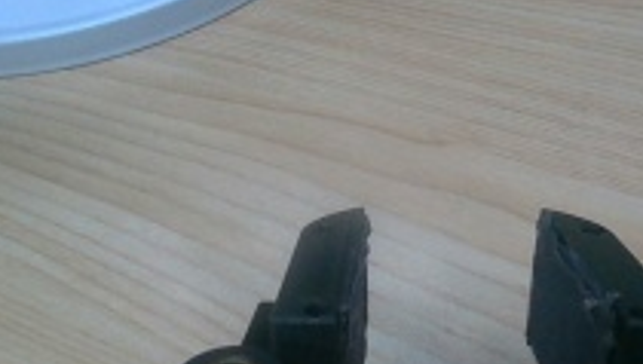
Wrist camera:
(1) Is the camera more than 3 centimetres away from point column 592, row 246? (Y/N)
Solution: Y
